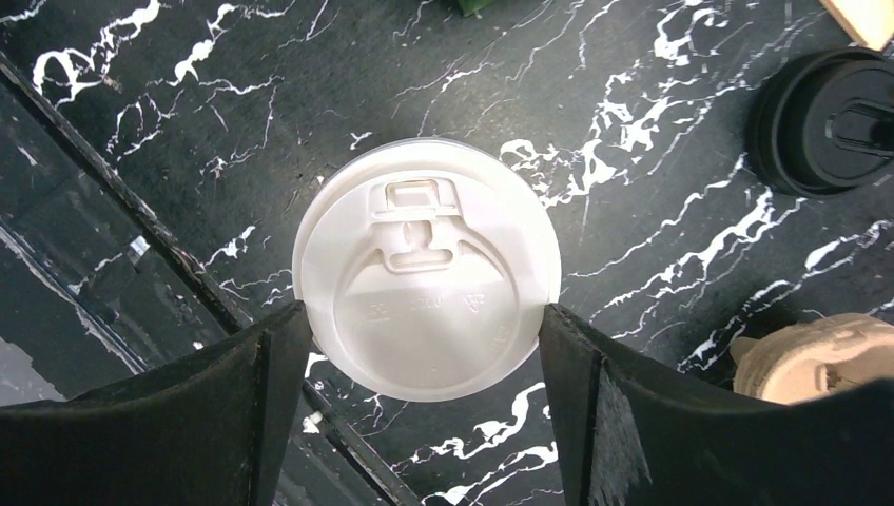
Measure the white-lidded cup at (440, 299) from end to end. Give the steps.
True size ~ 8.3 cm
Edge pixels: (375, 150), (480, 389)
Size in pixels = sqrt((480 - 375)**2 + (389 - 150)**2) = 261 px
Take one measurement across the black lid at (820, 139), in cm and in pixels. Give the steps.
True size ~ 8.5 cm
Edge pixels: (820, 53), (820, 196)
Size in pixels = 196 - 53 = 143 px
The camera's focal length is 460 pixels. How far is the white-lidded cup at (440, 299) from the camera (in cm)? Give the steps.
Depth = focal length * true size / size in pixels = 460 * 8.3 / 261 = 14.6 cm
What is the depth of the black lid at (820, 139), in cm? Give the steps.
Depth = focal length * true size / size in pixels = 460 * 8.5 / 143 = 27.3 cm
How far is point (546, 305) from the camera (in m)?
0.141
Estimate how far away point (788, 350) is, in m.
0.266
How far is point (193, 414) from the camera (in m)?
0.078
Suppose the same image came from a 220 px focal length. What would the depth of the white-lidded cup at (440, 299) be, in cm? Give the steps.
Depth = focal length * true size / size in pixels = 220 * 8.3 / 261 = 7.0 cm
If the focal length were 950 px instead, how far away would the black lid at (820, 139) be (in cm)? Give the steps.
Depth = focal length * true size / size in pixels = 950 * 8.5 / 143 = 56.5 cm
